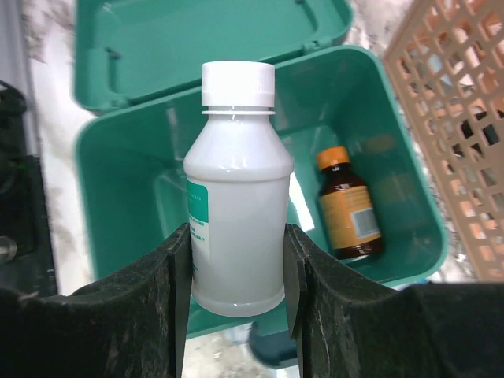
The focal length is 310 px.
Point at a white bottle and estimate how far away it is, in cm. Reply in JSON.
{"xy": [239, 167], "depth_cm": 10.9}
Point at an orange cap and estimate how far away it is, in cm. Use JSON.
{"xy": [336, 155], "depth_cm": 27.8}
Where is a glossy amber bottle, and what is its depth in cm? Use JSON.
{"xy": [347, 208], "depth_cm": 26.2}
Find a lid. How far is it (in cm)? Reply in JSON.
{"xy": [142, 51], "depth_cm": 26.3}
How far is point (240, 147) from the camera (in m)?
0.111
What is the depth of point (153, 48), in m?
0.263
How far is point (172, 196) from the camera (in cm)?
32.5
